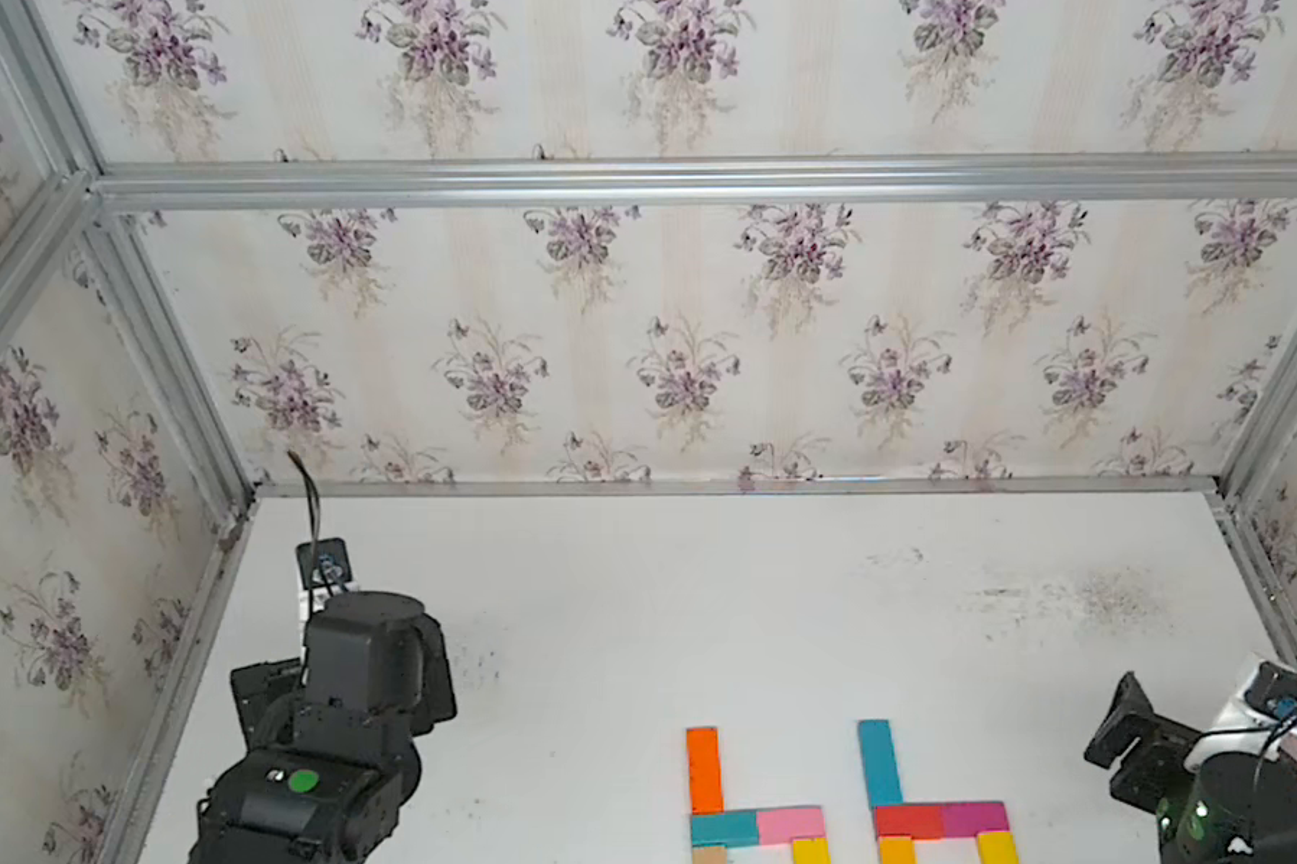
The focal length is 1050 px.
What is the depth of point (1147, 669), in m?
1.09
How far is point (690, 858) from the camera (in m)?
0.94
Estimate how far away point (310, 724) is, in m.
0.59
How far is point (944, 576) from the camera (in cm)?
114.9
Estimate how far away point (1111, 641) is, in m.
1.10
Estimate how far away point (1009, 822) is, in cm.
95.3
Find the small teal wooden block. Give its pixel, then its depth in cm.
(732, 827), 95.0 cm
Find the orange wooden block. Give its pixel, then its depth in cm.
(704, 781), 97.3 cm
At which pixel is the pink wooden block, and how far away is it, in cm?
(781, 825), 94.8 cm
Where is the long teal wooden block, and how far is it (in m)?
(885, 785), 0.964 m
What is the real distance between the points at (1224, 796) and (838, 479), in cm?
72.4
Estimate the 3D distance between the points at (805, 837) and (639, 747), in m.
0.18
